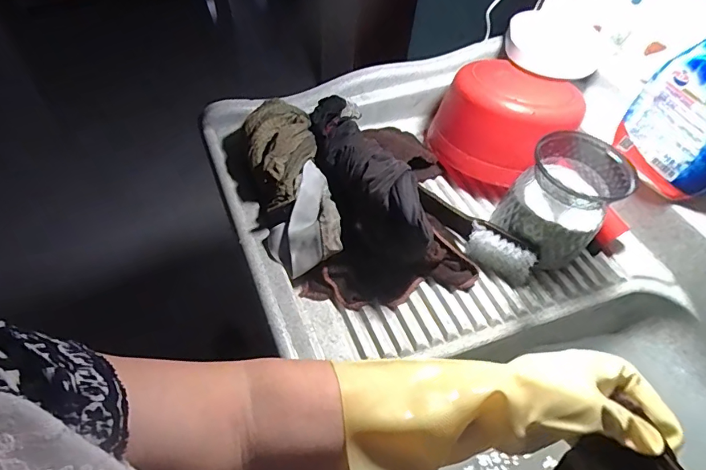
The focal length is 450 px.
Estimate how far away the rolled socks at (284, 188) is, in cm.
52.3
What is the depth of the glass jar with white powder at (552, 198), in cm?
51.8
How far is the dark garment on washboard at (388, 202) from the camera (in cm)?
53.5
